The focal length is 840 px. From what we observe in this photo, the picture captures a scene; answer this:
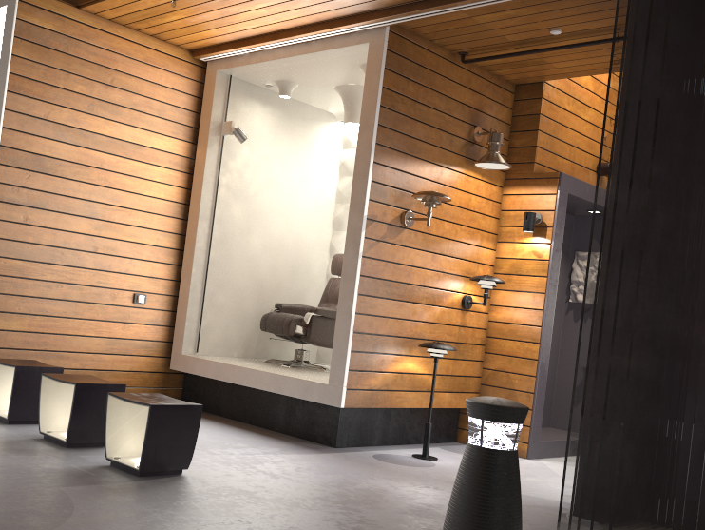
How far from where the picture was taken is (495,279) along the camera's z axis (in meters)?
6.68

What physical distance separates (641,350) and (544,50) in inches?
124

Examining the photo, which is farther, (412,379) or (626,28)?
(412,379)

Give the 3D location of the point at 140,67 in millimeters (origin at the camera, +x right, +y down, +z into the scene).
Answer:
(-1743, -1621, 6865)

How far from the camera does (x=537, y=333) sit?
685cm

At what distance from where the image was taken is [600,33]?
5.87 m

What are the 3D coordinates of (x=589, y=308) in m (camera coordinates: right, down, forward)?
(1.01, 0.19, 3.68)

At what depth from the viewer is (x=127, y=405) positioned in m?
4.62

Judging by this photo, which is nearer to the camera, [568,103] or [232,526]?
[232,526]

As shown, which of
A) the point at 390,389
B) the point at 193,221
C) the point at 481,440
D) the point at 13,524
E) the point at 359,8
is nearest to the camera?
the point at 13,524

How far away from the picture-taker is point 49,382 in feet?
16.6

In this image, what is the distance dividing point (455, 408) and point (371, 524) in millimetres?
3310

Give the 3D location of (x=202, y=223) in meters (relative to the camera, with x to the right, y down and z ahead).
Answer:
(-1.29, -0.36, 7.19)

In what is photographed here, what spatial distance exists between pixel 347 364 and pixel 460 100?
2.32 m

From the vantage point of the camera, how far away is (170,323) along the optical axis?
7203 millimetres

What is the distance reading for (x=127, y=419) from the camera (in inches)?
182

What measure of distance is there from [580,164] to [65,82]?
4430 millimetres

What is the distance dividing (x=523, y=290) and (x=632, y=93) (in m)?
3.45

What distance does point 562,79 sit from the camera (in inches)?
288

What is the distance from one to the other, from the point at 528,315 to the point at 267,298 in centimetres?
239

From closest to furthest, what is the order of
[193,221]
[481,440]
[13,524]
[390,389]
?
[13,524] → [481,440] → [390,389] → [193,221]

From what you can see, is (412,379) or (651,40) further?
(412,379)

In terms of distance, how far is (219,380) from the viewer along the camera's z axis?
672 cm
